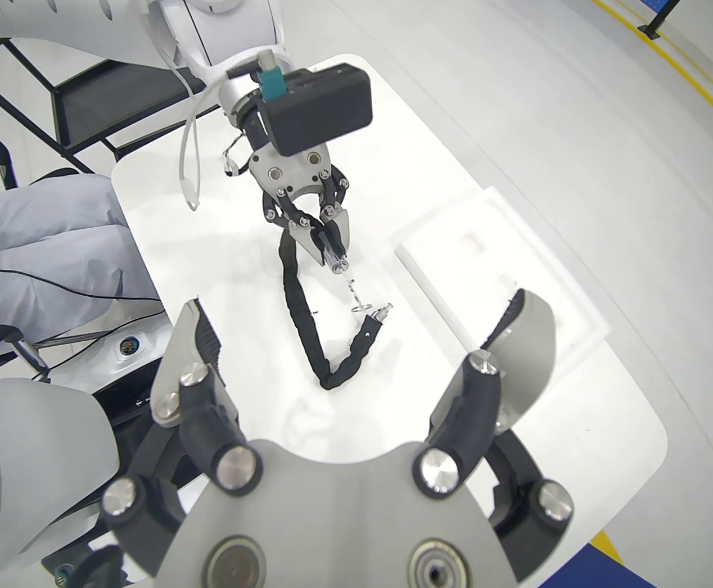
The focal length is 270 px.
Farther one, the point at x=517, y=315 or the point at x=544, y=56? Answer: The point at x=544, y=56
Farther one, the point at x=329, y=431 or the point at x=217, y=72? Answer: The point at x=329, y=431
Farther one, the point at x=318, y=140 or the point at x=292, y=374? Answer: The point at x=292, y=374
In this picture, how far from the camera is the point at x=231, y=242? Answer: 46.9cm
